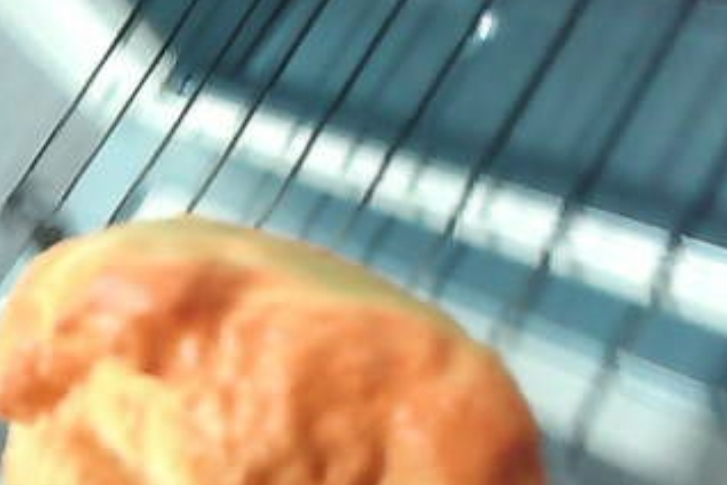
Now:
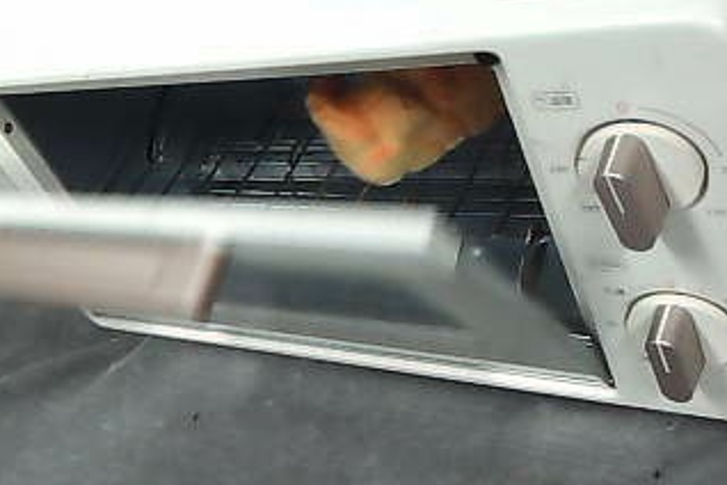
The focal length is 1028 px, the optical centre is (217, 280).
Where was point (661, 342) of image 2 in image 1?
out of view
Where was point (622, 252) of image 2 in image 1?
out of view
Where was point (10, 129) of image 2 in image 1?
out of view
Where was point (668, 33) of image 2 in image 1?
out of view
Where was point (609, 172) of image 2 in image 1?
out of view
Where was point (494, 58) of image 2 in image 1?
out of view
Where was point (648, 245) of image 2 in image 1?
out of view
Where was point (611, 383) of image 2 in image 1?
out of view
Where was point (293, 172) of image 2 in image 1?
out of view
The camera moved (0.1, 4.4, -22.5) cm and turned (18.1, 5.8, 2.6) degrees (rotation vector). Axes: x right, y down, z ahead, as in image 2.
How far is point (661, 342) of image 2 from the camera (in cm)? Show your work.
Match in image 1: out of view, so can't triangulate
Depth by eye ≈ 33.4 cm
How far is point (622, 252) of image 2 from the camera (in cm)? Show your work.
Match in image 1: out of view, so can't triangulate
Depth by eye ≈ 33.4 cm
